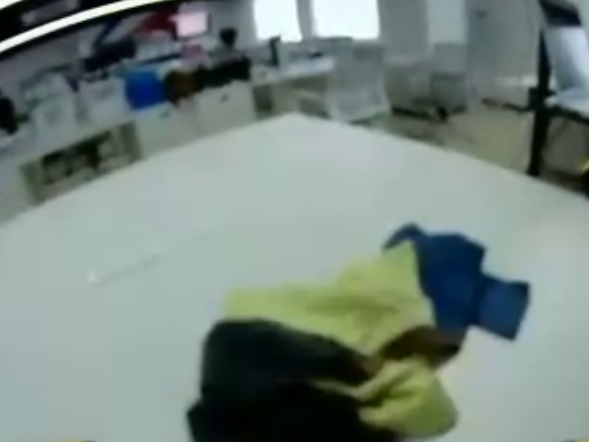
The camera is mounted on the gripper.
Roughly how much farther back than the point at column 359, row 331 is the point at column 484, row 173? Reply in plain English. I'd say 36.7 cm.
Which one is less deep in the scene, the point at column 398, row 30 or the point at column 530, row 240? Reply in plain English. Should be the point at column 530, row 240.
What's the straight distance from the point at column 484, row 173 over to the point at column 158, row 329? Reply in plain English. About 62.6 cm, straight-line.
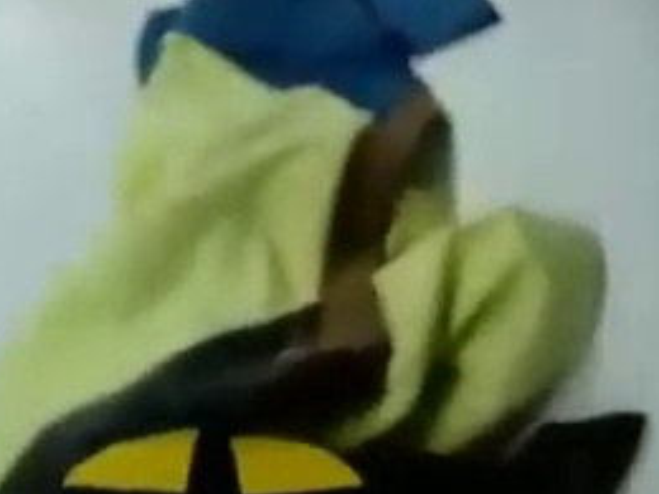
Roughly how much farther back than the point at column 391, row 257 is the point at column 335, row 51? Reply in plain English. I'd say 5.5 cm.
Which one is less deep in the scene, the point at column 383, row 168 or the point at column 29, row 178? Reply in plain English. Should be the point at column 383, row 168.
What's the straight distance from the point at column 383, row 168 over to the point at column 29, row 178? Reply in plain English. About 26.3 cm, straight-line.
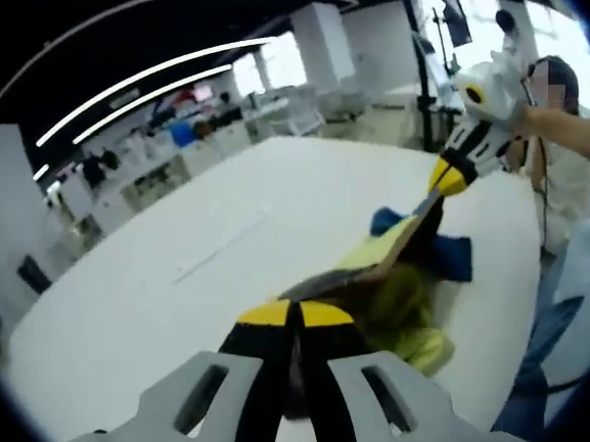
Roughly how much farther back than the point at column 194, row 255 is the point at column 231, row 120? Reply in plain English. I'd say 183.4 cm.
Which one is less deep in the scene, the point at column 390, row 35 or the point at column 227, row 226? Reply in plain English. Should be the point at column 227, row 226.
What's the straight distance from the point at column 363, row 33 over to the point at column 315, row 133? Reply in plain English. About 346.7 cm, straight-line.
